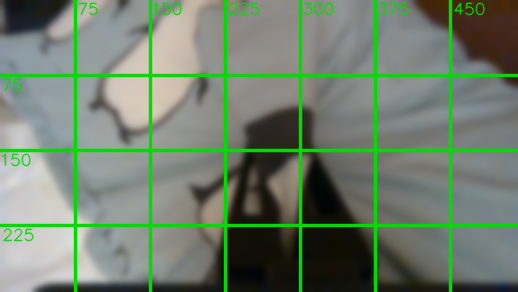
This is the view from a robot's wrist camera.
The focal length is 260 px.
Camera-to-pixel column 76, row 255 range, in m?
0.306 metres
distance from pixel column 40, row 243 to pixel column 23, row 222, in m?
0.043 metres
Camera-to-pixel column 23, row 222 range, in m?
0.330 metres
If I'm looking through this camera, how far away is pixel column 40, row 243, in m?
0.315 metres
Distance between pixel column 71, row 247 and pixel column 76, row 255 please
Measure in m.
0.014 metres
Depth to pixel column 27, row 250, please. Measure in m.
0.311 metres
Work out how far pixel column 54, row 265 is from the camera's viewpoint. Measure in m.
0.300 metres
